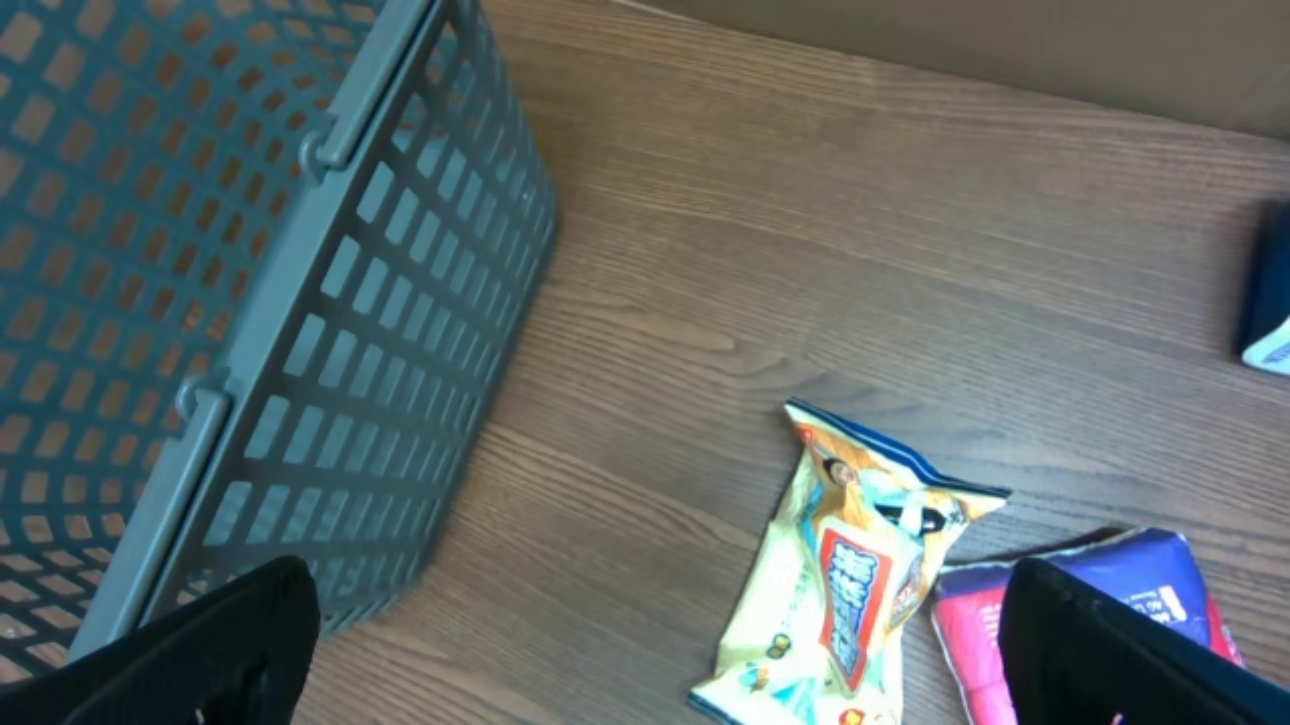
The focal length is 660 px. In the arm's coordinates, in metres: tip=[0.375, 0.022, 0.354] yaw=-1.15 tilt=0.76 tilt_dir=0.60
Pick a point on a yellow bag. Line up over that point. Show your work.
Yellow bag: at (871, 520)
Where the gripper would land: (732, 564)
Error right in the image ≈ 0.079 m
Error up in the image ≈ 0.024 m
Image right, in the arm's axes = (cos(yaw), sin(yaw)) = (cos(-1.15), sin(-1.15)) = (0.408, -0.913)
Image up, in the arm's axes = (-sin(yaw), cos(yaw)) = (0.913, 0.408)
Move = error right × image right + error up × image up = 0.079 × (0.408, -0.913) + 0.024 × (0.913, 0.408) = (0.054, -0.062) m
Goal = tip + move = (0.375, 0.022) + (0.054, -0.062) = (0.429, -0.040) m
Distance to move = √(0.054² + (-0.062)²) = 0.082 m
Lined up before moving (within 0.02 m)? 0.082 ≥ 0.02, so no
